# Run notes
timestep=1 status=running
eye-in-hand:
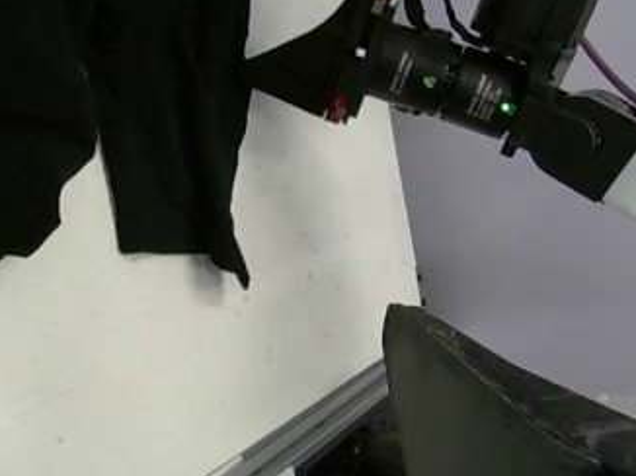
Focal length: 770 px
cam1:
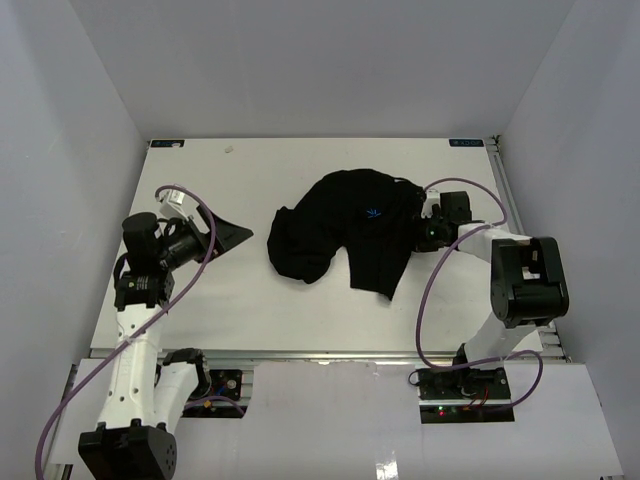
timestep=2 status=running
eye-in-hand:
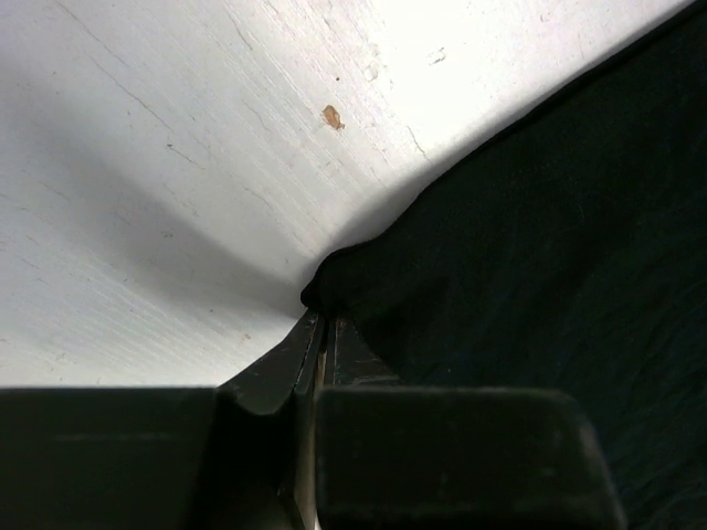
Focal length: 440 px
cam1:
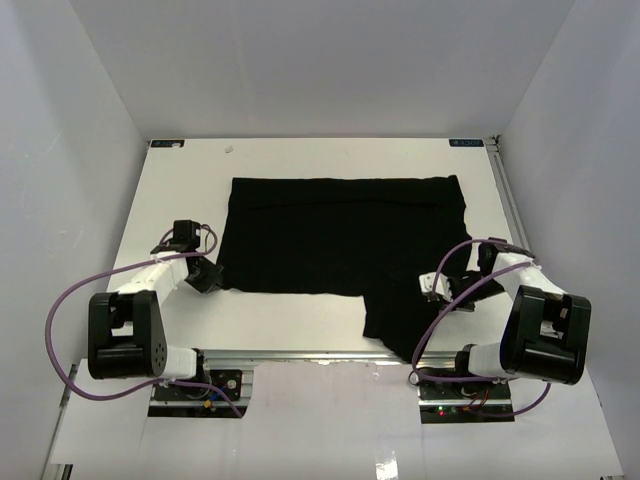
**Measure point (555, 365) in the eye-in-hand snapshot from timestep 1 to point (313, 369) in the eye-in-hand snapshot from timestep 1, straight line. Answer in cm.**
36.9

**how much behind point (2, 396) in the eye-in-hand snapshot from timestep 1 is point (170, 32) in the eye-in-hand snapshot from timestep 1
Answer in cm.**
13.0

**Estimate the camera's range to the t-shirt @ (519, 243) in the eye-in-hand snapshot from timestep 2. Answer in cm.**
14.8

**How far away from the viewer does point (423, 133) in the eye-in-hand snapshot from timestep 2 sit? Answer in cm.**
11.6

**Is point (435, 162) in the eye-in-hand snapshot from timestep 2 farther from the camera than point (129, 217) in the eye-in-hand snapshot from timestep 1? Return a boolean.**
false

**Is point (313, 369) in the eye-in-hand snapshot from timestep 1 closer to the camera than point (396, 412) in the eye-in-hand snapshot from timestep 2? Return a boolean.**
false

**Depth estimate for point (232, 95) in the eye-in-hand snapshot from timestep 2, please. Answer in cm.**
10.0

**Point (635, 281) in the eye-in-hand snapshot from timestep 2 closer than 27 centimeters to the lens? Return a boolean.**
true

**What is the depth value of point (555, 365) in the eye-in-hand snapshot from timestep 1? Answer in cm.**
91.3

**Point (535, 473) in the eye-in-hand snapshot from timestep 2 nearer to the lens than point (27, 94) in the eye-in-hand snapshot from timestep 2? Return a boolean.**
true

